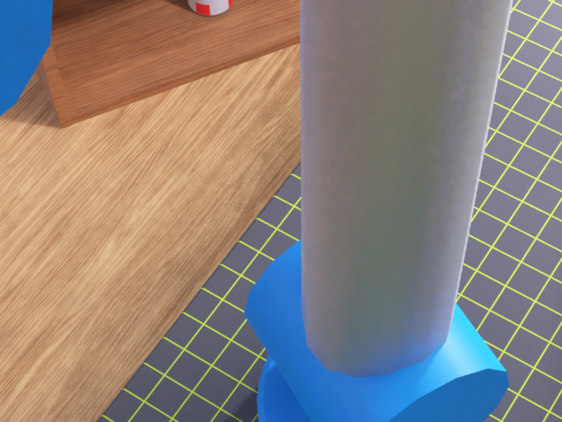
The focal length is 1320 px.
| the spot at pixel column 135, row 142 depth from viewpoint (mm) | 1797 |
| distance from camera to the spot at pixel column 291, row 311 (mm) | 724 |
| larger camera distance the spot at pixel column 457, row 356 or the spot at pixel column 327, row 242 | spot at pixel column 457, row 356 |
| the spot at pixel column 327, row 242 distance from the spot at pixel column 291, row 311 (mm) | 130 |
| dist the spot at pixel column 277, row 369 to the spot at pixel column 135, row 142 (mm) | 1021 |
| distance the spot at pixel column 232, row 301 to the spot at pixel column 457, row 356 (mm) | 225 |
